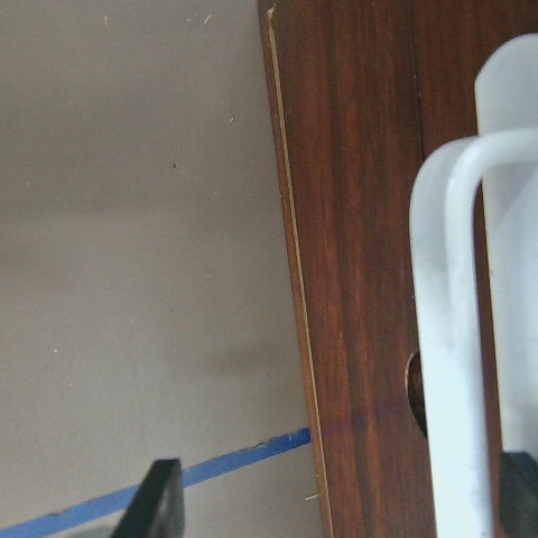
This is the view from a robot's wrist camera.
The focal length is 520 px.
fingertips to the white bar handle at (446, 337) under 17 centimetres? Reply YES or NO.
YES
